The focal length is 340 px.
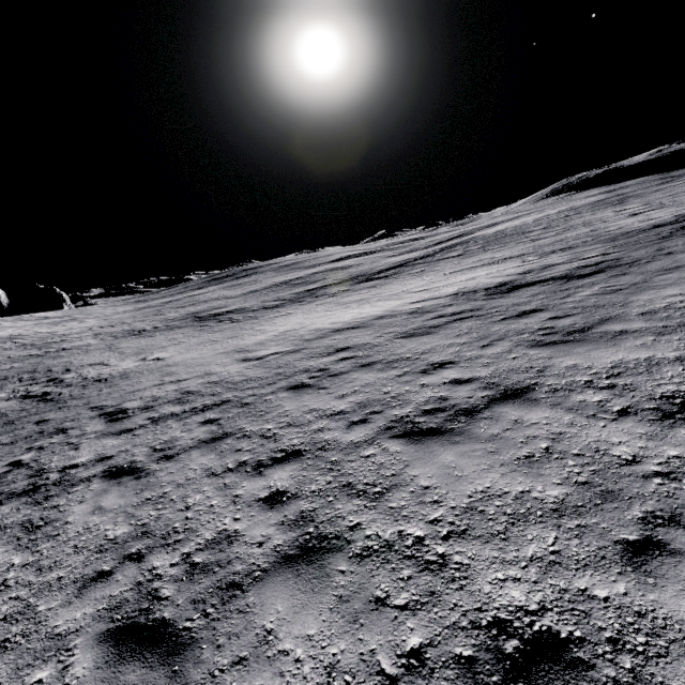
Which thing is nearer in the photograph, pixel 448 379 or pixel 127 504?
pixel 127 504

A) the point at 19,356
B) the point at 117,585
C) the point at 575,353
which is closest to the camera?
the point at 117,585

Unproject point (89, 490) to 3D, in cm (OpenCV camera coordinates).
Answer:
(-476, 279, 645)

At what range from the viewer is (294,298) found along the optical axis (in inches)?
1189

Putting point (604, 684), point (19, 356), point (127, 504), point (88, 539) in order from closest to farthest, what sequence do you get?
1. point (604, 684)
2. point (88, 539)
3. point (127, 504)
4. point (19, 356)

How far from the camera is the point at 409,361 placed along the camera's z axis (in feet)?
28.7

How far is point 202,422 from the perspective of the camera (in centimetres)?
826

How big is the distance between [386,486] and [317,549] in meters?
1.17

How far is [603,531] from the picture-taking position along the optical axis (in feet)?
10.3

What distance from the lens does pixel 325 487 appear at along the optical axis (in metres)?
4.78

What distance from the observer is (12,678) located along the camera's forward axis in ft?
10.8

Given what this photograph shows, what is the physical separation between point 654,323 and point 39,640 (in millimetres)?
10821

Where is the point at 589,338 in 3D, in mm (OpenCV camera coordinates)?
(5239, -80, 7273)

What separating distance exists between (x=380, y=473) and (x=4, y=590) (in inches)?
203

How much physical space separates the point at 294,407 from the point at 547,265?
44.8 ft

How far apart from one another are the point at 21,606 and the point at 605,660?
6.01 m

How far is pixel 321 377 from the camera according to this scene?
923 cm

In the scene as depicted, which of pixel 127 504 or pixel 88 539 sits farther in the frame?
pixel 127 504

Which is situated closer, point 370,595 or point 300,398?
point 370,595

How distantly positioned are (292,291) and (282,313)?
10821 millimetres

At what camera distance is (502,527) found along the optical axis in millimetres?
3473

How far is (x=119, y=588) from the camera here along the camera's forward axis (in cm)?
400

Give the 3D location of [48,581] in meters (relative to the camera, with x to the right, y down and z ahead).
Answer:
(-3.78, 3.08, 4.41)
